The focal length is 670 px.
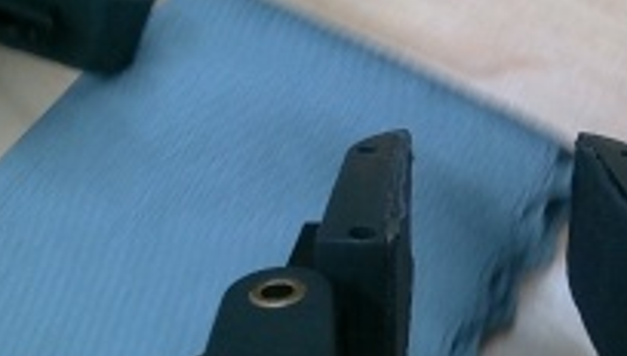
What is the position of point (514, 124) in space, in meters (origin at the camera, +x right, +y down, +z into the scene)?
(0.046, -0.012, 0.147)

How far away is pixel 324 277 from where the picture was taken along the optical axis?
0.074 m

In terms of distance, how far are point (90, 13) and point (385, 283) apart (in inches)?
4.50

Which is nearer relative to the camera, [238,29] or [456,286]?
[456,286]

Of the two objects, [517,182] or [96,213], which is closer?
[517,182]

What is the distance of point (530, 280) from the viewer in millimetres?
127

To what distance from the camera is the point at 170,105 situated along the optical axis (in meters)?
0.177

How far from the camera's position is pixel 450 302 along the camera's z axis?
0.425ft

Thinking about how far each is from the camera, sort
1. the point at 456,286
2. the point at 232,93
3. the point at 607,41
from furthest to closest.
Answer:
1. the point at 232,93
2. the point at 607,41
3. the point at 456,286

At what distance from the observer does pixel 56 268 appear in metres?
0.166

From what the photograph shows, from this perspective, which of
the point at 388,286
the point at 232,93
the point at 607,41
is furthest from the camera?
the point at 232,93

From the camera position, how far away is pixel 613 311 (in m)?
0.075

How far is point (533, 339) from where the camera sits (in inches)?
4.77

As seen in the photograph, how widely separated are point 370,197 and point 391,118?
79mm

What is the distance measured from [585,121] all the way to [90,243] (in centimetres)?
11.8

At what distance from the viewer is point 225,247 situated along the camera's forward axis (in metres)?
0.154

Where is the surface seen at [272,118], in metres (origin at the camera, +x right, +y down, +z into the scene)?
(-0.009, -0.015, 0.167)

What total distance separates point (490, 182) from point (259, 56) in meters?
0.072

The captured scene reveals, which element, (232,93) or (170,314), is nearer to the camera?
(170,314)

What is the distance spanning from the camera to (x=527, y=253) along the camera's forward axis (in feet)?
0.427

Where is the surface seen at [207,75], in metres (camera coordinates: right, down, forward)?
(-0.026, -0.026, 0.178)

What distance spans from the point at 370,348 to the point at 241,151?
3.78 inches
